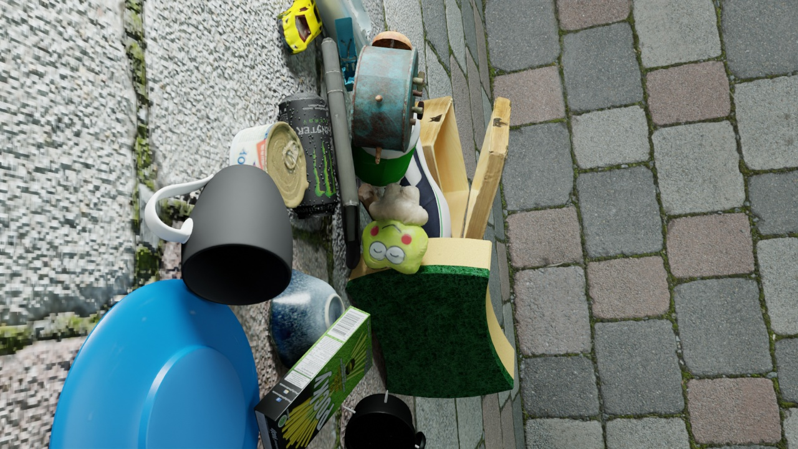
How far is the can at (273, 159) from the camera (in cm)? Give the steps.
Edges: (288, 123), (288, 208)
Real size ≈ 8.4 cm
Apparent size = 208 - 123 = 85 px
Focal length ≈ 570 px
Distance from the camera = focal length · real size / apparent size = 570 · 8.4 / 85 = 56.3 cm
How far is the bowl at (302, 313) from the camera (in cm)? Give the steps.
Edges: (334, 289), (275, 351)
Real size ≈ 9.2 cm
Apparent size = √((334 - 275)² + (351 - 289)²) = 86 px
Distance from the camera = focal length · real size / apparent size = 570 · 9.2 / 86 = 61.0 cm
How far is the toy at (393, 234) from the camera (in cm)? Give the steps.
Edges: (396, 183), (397, 271)
Real size ≈ 11.3 cm
Apparent size = √((397 - 396)² + (271 - 183)²) = 88 px
Distance from the camera = focal length · real size / apparent size = 570 · 11.3 / 88 = 73.2 cm
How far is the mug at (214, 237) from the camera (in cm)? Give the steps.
Edges: (146, 223), (290, 223)
Real size ≈ 11.7 cm
Apparent size = 290 - 146 = 144 px
Distance from the camera = focal length · real size / apparent size = 570 · 11.7 / 144 = 46.3 cm
